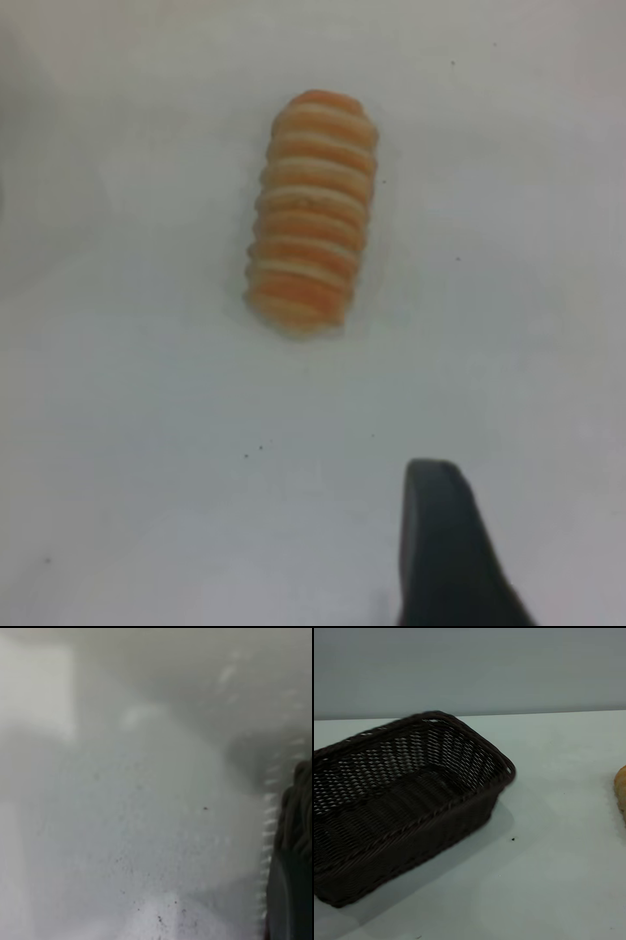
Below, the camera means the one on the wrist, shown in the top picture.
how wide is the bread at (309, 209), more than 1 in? yes
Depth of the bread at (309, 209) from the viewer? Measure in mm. 423 mm, roughly.
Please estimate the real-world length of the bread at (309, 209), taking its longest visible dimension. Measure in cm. Roughly 14.3 cm at its longest.
